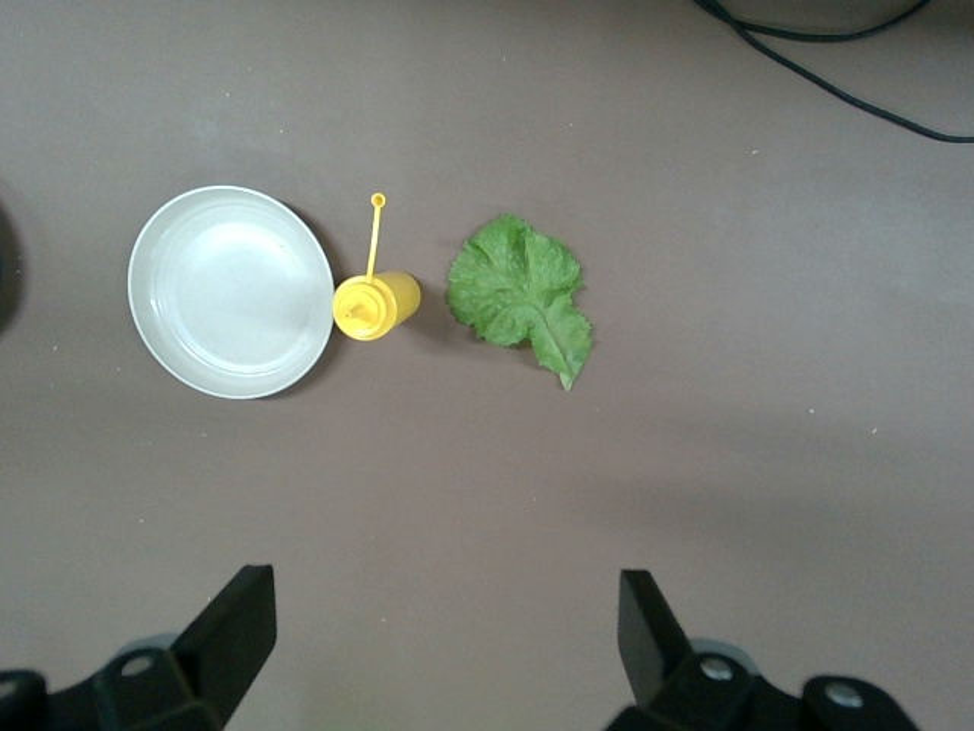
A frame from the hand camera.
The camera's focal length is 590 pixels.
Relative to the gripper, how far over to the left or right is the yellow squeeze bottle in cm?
The left-right offset of the yellow squeeze bottle with respect to the end effector is 7.0 centimetres to the left.
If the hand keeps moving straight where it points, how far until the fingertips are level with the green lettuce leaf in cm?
The fingertips would draw level with the green lettuce leaf after a forward move of 39.6 centimetres.
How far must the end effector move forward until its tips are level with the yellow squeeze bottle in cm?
Projected onto the approach axis, the distance from the fingertips to the yellow squeeze bottle comes to 26.2 centimetres.
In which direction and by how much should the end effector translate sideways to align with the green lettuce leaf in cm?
Compared with the fingertips, the green lettuce leaf sits off to the side by 4.1 centimetres to the right.
